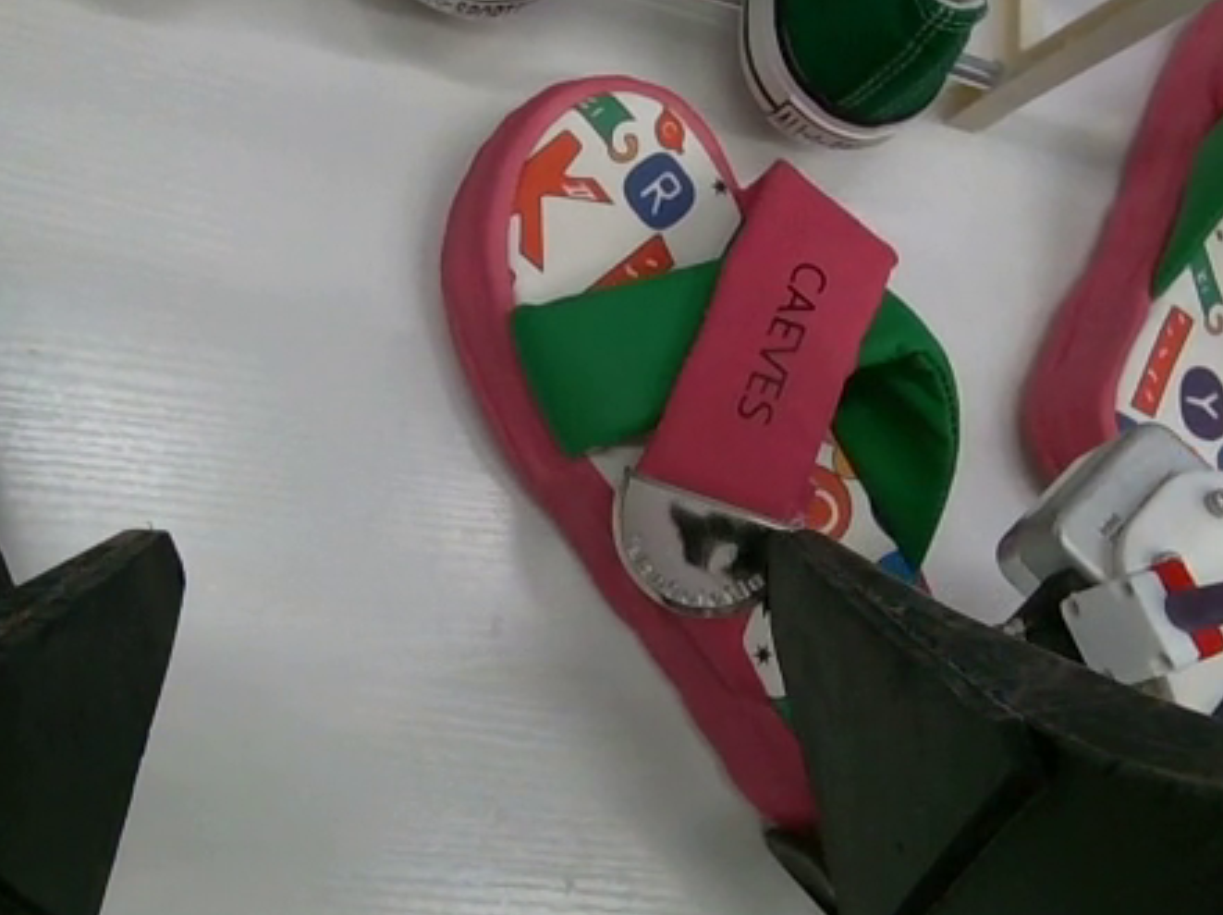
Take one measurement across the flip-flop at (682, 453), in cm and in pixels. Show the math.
Actual size ≈ 11.6 cm
Endpoints: (565, 536), (899, 302)
Size in the image = √((899 - 565)² + (536 - 302)²) = 408 px
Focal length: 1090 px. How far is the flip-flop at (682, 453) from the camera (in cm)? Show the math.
Distance = focal length × actual size / size in the image = 1090 × 11.6 / 408 = 31.0 cm
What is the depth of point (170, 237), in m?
0.32
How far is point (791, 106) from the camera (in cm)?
34.1
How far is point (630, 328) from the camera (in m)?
0.30
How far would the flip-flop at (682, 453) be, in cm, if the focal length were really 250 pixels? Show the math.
Distance = focal length × actual size / size in the image = 250 × 11.6 / 408 = 7.1 cm
